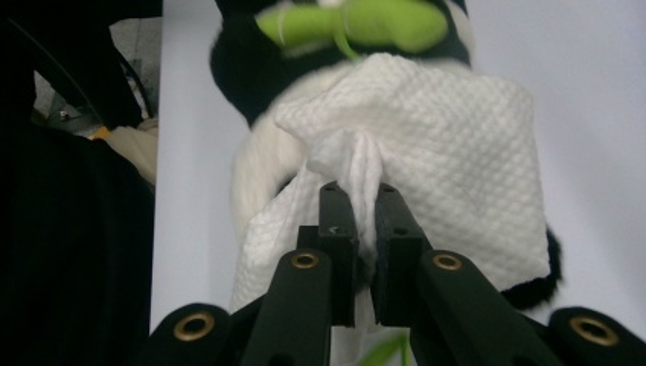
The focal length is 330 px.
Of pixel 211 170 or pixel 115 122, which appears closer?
pixel 211 170

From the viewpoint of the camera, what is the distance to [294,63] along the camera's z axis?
156 mm

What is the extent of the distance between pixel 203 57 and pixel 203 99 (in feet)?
0.183

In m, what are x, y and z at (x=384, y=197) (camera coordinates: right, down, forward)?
(0.017, 0.004, 0.093)

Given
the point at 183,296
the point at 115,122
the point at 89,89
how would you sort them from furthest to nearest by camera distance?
the point at 115,122, the point at 89,89, the point at 183,296

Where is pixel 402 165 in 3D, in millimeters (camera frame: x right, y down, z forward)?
(25, -5, 103)

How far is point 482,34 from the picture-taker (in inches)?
11.33

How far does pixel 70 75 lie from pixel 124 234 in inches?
12.13

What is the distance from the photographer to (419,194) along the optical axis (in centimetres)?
10.0

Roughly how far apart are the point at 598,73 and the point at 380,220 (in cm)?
27.6

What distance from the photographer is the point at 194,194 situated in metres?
0.239

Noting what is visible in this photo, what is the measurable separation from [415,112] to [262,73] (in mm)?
84

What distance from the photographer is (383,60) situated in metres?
0.119

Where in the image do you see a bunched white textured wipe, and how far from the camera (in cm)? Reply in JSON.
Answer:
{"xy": [450, 144], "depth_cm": 10.5}

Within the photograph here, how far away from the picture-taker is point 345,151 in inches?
4.11

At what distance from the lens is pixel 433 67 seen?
11.9cm

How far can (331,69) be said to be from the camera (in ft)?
0.491

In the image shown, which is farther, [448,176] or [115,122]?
[115,122]
